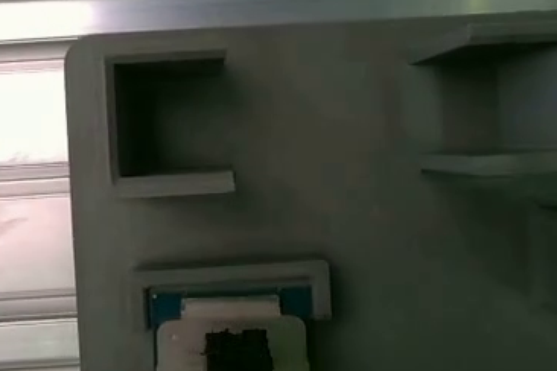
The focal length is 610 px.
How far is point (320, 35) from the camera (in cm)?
18.9
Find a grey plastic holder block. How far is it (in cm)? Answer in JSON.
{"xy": [506, 102], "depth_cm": 18.4}
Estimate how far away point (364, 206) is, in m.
0.187
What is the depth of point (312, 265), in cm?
17.5
